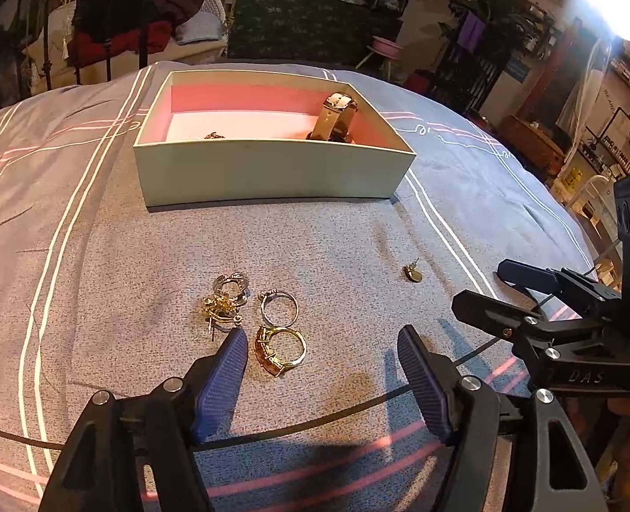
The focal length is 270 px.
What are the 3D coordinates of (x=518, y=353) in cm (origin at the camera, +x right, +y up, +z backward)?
(9.6, -4.6, -9.7)

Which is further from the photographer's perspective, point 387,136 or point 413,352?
point 387,136

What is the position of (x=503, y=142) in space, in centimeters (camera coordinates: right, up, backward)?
(145.5, 89.0, -161.9)

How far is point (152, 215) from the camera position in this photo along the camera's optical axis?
15.6 centimetres

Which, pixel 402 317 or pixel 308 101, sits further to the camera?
pixel 308 101

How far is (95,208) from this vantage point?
0.500 feet

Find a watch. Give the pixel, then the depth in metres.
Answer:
(335, 115), 0.211 metres

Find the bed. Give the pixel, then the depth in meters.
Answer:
[324,236], 0.178 meters

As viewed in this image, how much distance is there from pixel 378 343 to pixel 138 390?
12.3 centimetres

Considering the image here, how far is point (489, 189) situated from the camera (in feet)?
1.01

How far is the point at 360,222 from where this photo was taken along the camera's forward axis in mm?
199

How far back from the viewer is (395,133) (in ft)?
0.69

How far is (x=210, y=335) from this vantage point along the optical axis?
4.71 inches

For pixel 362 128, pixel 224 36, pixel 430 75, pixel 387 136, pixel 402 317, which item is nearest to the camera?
pixel 402 317

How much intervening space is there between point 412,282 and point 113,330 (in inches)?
7.06

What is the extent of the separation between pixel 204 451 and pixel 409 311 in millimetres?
134

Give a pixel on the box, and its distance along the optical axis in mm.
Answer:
(270, 173), 172 mm

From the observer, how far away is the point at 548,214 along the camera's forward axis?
1.049 feet

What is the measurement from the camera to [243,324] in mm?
128

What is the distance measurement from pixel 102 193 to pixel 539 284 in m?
0.35
